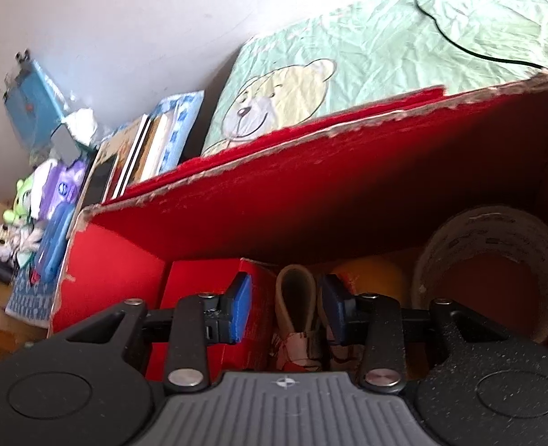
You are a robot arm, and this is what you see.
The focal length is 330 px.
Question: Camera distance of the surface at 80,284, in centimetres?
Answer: 21

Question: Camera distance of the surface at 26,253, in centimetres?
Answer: 62

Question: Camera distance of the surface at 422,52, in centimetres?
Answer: 31

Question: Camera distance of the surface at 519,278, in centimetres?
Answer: 17

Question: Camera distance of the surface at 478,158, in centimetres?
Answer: 13

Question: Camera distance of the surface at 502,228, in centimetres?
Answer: 16

